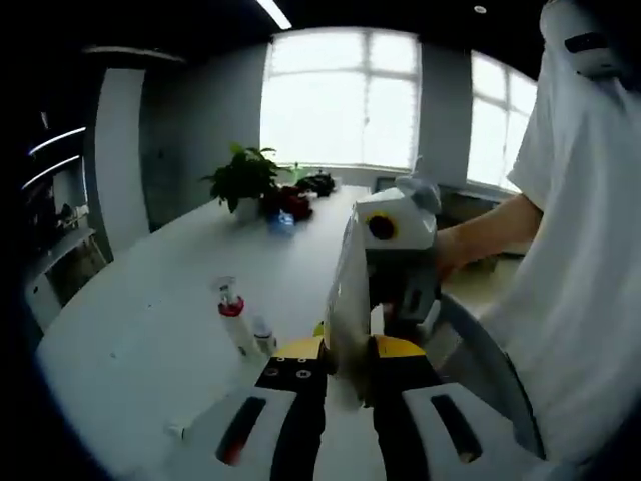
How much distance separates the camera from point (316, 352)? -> 9.4 centimeters
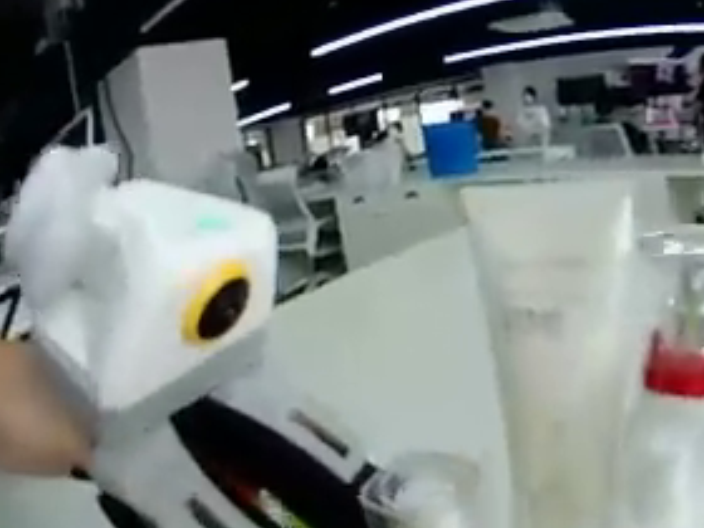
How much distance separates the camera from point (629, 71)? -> 428.2 centimeters
